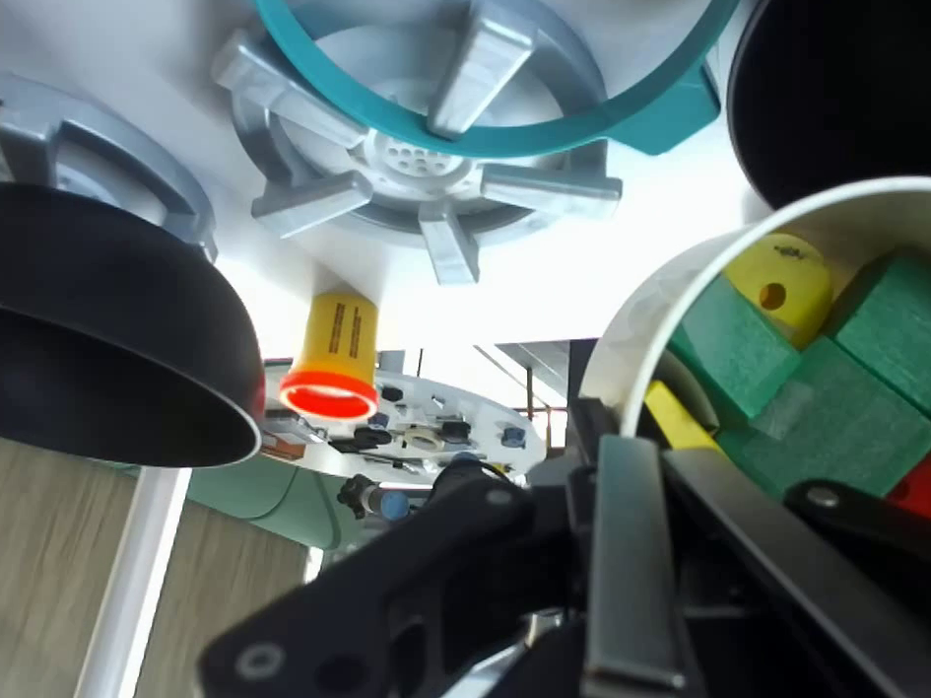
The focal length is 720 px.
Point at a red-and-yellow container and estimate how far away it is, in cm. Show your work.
Location: (325, 385)
Opposite edges: (329, 293), (329, 417)
Apparent size = 417 − 293 = 124 px
True size ≈ 6.8 cm
Depth = focal length × true size / apparent size = 720 × 6.8 / 124 = 39.5 cm
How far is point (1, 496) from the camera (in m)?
2.116
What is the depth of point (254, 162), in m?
0.269
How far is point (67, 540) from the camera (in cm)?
231.4
